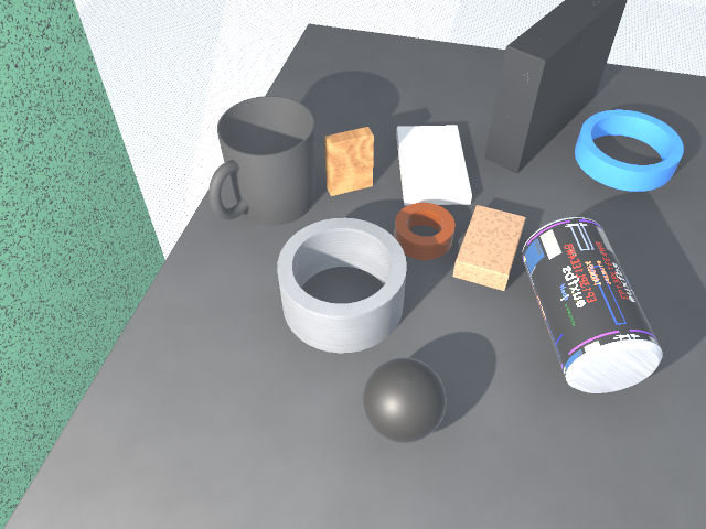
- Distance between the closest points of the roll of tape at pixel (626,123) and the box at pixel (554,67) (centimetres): 2.2 cm
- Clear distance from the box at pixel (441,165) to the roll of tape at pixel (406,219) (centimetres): 1.5 cm
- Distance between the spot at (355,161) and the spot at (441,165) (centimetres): 8.8 cm
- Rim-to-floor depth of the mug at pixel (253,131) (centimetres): 7.8 cm
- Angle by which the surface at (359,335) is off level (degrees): 90 degrees
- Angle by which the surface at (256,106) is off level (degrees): 90 degrees
